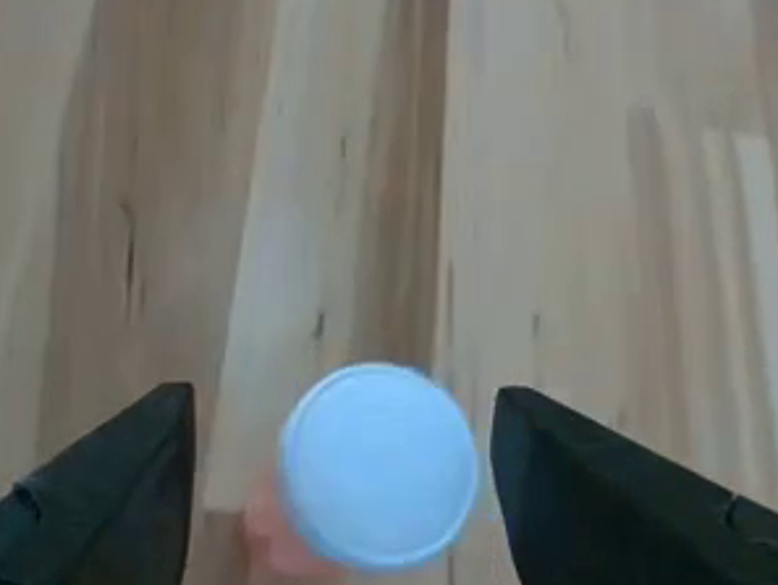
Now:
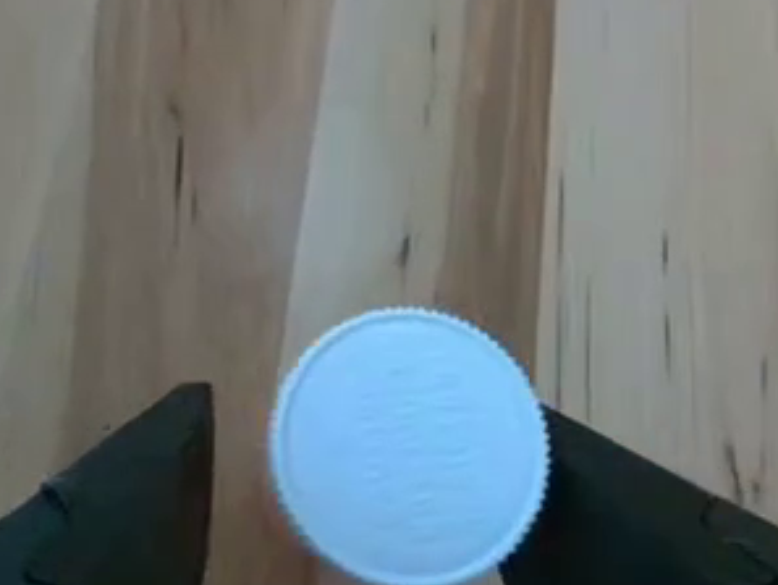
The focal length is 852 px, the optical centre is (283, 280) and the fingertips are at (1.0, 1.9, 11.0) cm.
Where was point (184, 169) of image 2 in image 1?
[135, 259]
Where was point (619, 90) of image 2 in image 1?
[498, 191]
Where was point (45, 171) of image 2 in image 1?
[17, 260]
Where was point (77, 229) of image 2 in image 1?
[43, 309]
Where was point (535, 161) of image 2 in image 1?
[429, 250]
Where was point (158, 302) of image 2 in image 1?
[112, 370]
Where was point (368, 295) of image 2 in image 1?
[289, 364]
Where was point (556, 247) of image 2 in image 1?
[447, 324]
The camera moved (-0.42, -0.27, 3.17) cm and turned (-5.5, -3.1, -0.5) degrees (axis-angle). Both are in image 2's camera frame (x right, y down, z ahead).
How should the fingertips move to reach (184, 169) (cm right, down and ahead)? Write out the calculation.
Same point in image 1: (135, 259)
Lens distortion: small
Without the rotation = (135, 259) rotated by (5.5, 3.1, 0.5) degrees = (182, 176)
Disparity in y = 176 - 169 = 7 px, too small to triangulate
Estimated depth ≈ 16.0 cm
Right of the camera = (x - centre x) · depth / focal length = (184 - 283) · 16.0 / 852 = -1.9 cm
Down from the camera = (y - centre y) · depth / focal length = (169 - 280) · 16.0 / 852 = -2.1 cm
Offset = (right, down, depth) - fingertips = (-1.9, -2.1, 16.0) - (1.0, 1.9, 11.0) = (-2.9, -4.0, 5.0) cm
Would the fingertips close on that exact spot? no
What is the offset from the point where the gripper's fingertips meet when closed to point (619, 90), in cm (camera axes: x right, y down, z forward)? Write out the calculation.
Same point in image 1: (498, 191)
Lens distortion: small
Without the rotation = (498, 191) rotated by (5.5, 3.1, 0.5) degrees = (553, 107)
Disparity in x = 553 - 619 = -66 px
Pixels from centre = 553 - 283 = 270 px
Depth = (focal length · move right - pixels from centre · move ahead) / disparity = (852 · (-0.42) - 270 · 3.17) / (-66) = (-357.84 - 855.9) / (-66) = -1213.74 / (-66) = 18.4 cm
Right of the camera = (x - centre x) · depth / focal length = (619 - 283) · 18.4 / 852 = 7.3 cm
Down from the camera = (y - centre y) · depth / focal length = (90 - 280) · 18.4 / 852 = -4.1 cm
Offset = (right, down, depth) - fingertips = (7.3, -4.1, 18.4) - (1.0, 1.9, 11.0) = (6.3, -6.0, 7.4) cm
Would the fingertips close on that exact spot? no
